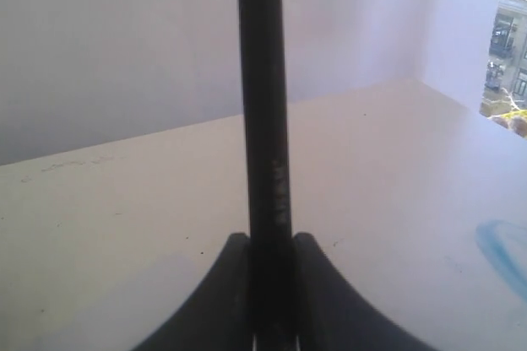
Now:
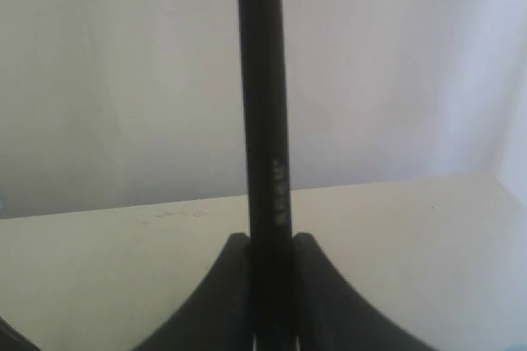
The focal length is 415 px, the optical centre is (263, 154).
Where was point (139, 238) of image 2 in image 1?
[20, 198]
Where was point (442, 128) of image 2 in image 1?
[361, 36]
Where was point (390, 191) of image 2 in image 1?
[319, 105]
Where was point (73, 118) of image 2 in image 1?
out of view
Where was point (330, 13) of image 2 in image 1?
out of view
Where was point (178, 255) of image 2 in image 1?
[78, 207]
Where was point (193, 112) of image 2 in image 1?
[70, 35]
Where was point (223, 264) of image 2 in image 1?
on the gripper
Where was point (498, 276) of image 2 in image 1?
[447, 163]
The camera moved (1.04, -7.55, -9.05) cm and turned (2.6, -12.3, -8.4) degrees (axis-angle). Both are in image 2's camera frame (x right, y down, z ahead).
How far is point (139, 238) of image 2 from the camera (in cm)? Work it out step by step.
Match in image 1: (20, 198)
Lens distortion: small
Without the rotation = (20, 198) rotated by (-2.6, 12.3, 8.4) degrees = (122, 185)
Disparity in y = 185 − 238 = -53 px
Pixels from centre = 185 − 154 = 31 px
Depth = (focal length × move down − pixels from centre × move ahead) / disparity = (415 × (-7.55) − 31 × (-9.05)) / (-53) = (-3133.25 − (-280.55)) / (-53) = -2852.7 / (-53) = 53.8 cm
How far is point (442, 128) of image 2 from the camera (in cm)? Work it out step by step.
Match in image 1: (361, 36)
Lens distortion: small
Without the rotation = (361, 36) rotated by (-2.6, 12.3, 8.4) degrees = (476, 71)
Disparity in y = 71 − 128 = -57 px
Pixels from centre = 71 − 154 = -83 px
Depth = (focal length × move down − pixels from centre × move ahead) / disparity = (415 × (-7.55) − (-83) × (-9.05)) / (-57) = (-3133.25 − 751.15) / (-57) = -3884.4 / (-57) = 68.1 cm
